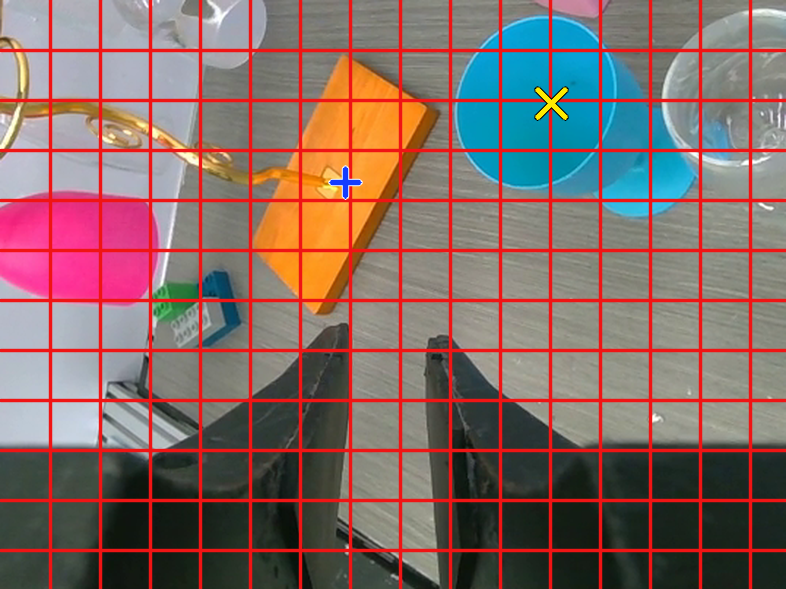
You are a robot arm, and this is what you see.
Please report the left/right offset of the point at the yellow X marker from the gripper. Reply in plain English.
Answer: That's 9.1 cm to the right.
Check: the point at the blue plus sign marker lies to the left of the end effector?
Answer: Yep
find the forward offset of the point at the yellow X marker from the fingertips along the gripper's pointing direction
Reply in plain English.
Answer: I'd say 22.5 cm.
